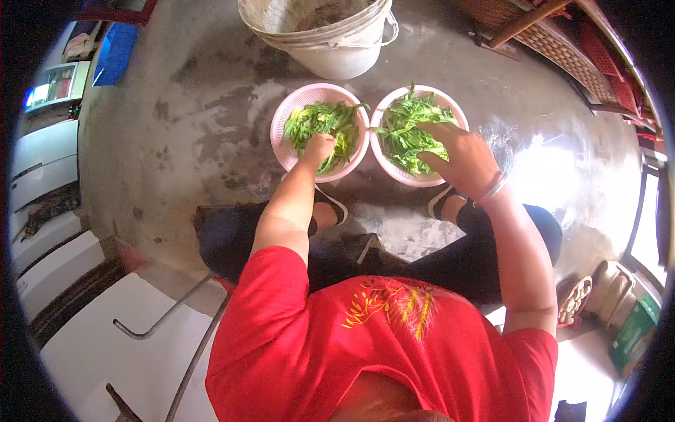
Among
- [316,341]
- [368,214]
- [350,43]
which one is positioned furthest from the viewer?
[368,214]

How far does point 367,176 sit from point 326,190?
0.476ft

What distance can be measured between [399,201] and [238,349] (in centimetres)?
63.4

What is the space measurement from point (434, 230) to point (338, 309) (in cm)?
56.9

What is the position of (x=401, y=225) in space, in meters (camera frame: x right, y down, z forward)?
(0.204, 0.031, 0.720)

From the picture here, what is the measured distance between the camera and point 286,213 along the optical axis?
331 millimetres

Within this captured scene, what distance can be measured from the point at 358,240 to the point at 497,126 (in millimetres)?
637

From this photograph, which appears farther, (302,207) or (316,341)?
(302,207)

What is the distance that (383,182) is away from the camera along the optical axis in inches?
27.11

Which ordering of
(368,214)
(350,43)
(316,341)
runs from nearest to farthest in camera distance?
(316,341)
(350,43)
(368,214)

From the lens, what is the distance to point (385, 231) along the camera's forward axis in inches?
29.04

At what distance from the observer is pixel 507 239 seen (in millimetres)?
217

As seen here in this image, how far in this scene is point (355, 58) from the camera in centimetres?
42.8

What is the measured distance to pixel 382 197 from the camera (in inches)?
27.68

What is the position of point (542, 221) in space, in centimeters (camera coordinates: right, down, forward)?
(33.1, 0.7, 24.2)

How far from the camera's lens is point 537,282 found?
0.614ft

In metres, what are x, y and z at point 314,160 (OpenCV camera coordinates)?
(-0.057, -0.121, 0.456)

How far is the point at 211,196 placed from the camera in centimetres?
80.2

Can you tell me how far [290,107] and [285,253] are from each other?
0.500 m

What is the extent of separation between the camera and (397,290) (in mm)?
257

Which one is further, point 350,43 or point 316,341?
point 350,43

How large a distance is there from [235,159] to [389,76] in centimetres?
62.5
